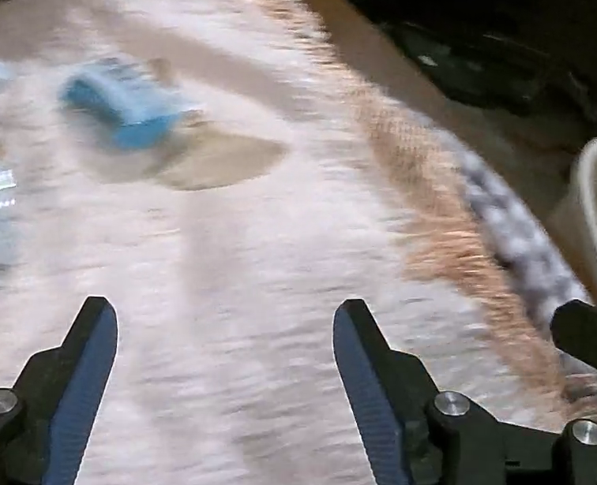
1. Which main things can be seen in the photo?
Gripper fingers, pale cloth, blue object, beige shape
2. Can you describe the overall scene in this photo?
A dark gripper with two fingers reaches in over a pale, fabric-like surface that has a tan, frayed-looking edge. A blue object lies toward the upper left beside a flat beige shape, and the area beyond the edge is mostly dark. The picture is blurred by motion.
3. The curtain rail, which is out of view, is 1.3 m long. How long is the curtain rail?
1.3 m
4. Let me know the depth of the point at (x=304, y=73). [centimeters] Just the number.
27.5
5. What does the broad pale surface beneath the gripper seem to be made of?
It seems to be made of woven fabric.
6. Which object lies further away from the lens, the point located at (x=120, y=101) or the point located at (x=230, y=389)?
point located at (x=120, y=101)
